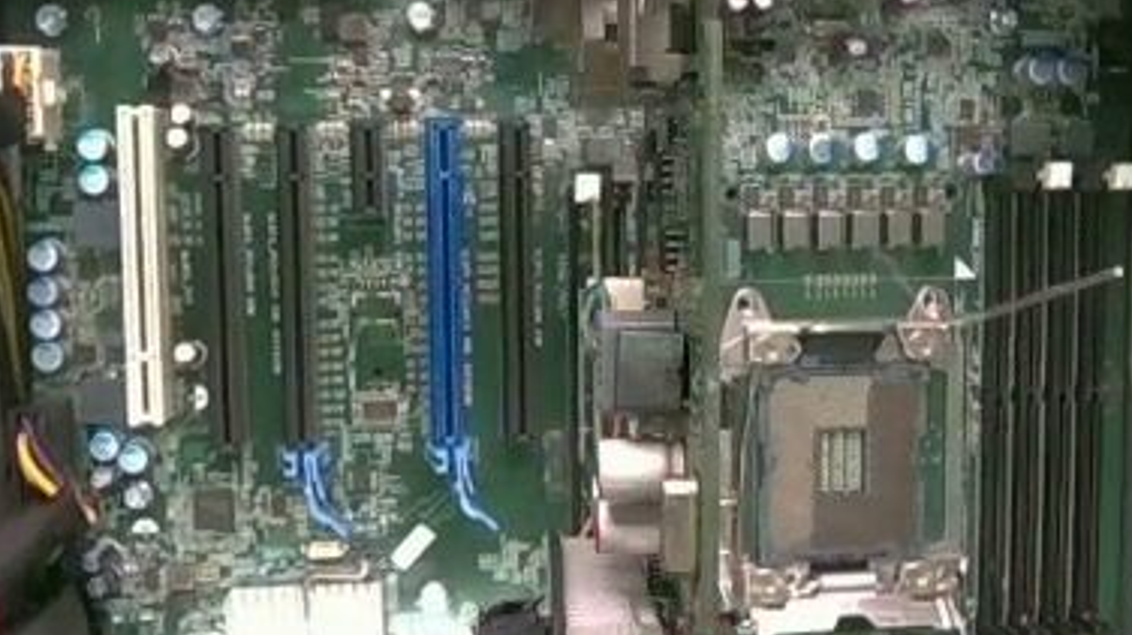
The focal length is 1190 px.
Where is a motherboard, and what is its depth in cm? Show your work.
Position in the image: (374, 275)
Opposite edges: (49, 403), (988, 332)
Size in the image = sqrt((988 - 49)**2 + (403 - 332)**2) = 942 px
True size ~ 27.0 cm
Depth = focal length * true size / size in the image = 1190 * 27.0 / 942 = 34.1 cm
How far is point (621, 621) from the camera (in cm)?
13.2
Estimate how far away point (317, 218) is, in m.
0.333
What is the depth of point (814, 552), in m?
0.351
